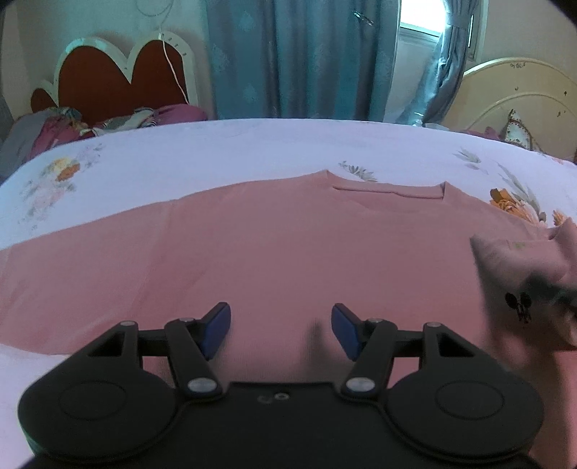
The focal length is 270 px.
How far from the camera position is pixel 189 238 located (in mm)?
262

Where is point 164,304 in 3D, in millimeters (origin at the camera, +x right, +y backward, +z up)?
(-100, -209, -50)

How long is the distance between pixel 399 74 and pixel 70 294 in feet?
4.70

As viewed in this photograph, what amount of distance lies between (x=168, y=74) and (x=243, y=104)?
0.44m

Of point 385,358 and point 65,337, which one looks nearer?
point 385,358

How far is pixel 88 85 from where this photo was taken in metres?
1.06

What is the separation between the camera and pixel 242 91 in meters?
1.11

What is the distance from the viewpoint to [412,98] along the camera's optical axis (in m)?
1.10

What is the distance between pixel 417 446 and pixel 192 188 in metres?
0.34

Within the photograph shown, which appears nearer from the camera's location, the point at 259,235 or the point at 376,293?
the point at 376,293

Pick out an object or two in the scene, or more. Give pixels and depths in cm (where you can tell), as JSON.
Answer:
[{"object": "small dark printed motif", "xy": [519, 307]}, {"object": "white floral bedsheet", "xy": [202, 152], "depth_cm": 39.0}, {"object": "pink T-shirt", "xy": [273, 245], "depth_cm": 25.5}, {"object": "bright window", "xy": [422, 25]}, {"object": "cream headboard", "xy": [522, 94]}, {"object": "red scalloped headboard", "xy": [119, 75], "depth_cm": 104.9}]

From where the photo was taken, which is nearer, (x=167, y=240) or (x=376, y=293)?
(x=376, y=293)

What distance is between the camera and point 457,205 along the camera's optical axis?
29.6cm

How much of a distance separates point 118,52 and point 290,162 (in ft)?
4.64

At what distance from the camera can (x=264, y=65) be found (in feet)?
3.32

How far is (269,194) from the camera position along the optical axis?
1.010 ft

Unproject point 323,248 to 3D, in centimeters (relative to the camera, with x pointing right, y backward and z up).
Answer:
(3.9, -25.1, -0.3)

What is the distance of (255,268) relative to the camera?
0.24 metres
